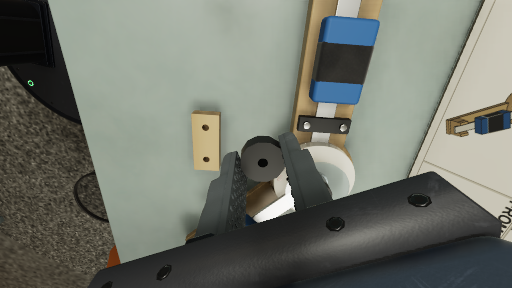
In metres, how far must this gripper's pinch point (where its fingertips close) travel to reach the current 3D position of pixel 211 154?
0.12

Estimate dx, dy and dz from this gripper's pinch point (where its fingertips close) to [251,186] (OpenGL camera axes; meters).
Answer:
(-0.010, -0.049, -0.141)

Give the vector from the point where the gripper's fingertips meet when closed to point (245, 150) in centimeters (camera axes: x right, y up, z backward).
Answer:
(-1.1, 0.3, 1.4)

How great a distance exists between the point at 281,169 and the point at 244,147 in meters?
0.03

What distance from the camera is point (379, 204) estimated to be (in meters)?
0.06

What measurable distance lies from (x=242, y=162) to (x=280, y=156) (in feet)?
0.08

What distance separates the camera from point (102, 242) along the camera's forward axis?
55.92 inches

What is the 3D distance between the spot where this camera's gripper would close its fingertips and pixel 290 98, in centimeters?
11.2

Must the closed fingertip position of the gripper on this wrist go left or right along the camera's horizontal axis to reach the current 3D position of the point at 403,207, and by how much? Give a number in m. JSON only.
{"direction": "right", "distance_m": 0.031}

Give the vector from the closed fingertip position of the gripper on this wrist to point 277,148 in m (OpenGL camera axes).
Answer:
(0.009, 0.005, 0.014)

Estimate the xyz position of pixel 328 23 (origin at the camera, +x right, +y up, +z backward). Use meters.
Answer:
(0.057, 0.095, -0.177)

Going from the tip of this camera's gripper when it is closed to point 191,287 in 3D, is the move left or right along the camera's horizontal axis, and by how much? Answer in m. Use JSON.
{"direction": "left", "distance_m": 0.021}

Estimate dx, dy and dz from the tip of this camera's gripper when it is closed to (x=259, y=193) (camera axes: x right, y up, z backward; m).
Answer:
(0.000, -0.056, -0.133)

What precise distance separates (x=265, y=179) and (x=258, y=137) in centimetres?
2.9

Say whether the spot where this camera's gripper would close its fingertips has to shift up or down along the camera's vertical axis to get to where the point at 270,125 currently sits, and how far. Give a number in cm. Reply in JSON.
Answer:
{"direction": "up", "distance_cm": 2.9}

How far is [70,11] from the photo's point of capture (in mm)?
209

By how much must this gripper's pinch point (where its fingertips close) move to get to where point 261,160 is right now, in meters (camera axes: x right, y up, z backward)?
(0.000, -0.004, 0.000)

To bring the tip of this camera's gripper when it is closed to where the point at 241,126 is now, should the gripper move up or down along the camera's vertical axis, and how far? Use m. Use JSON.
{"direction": "up", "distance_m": 0.028}

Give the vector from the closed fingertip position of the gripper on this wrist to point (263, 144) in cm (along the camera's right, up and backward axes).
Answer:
(0.0, 0.7, 1.6)

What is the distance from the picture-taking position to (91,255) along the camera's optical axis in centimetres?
147.0
